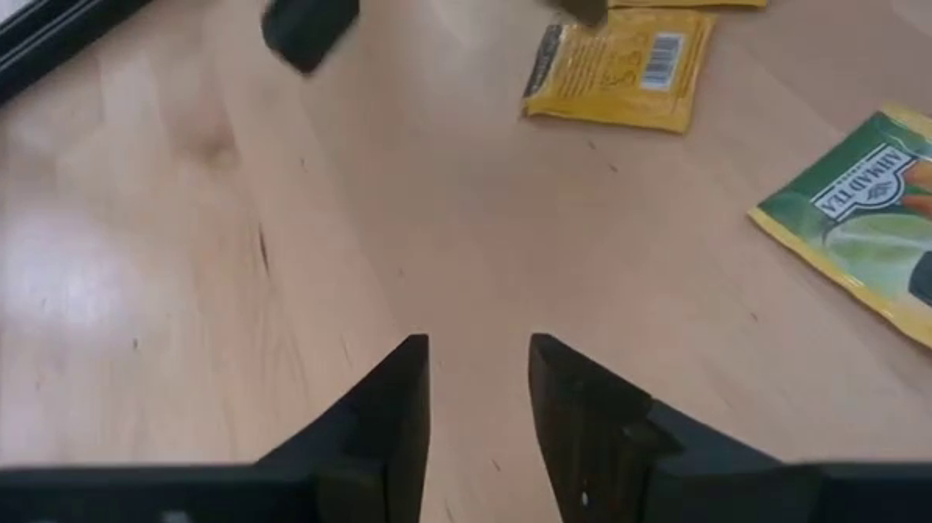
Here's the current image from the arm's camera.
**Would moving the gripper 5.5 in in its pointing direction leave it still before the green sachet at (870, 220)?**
No

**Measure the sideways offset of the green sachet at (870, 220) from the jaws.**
141 mm right

